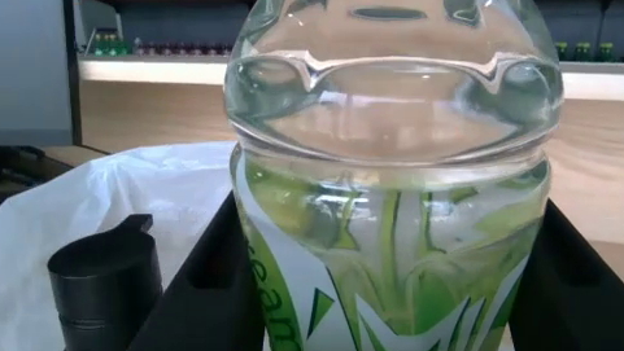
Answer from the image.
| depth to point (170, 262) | 12.3 in |
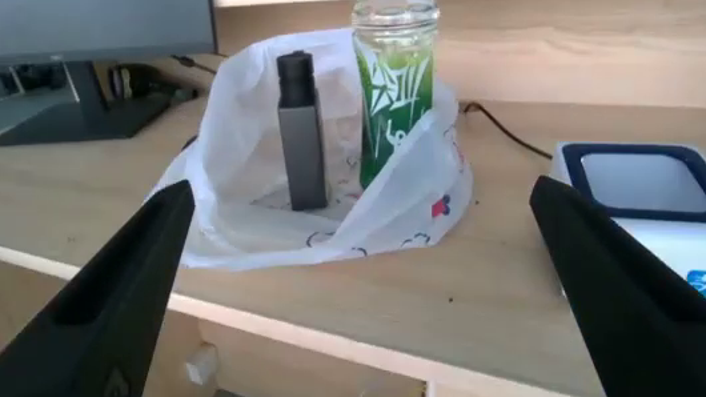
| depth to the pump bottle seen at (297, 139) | 15.5 in |
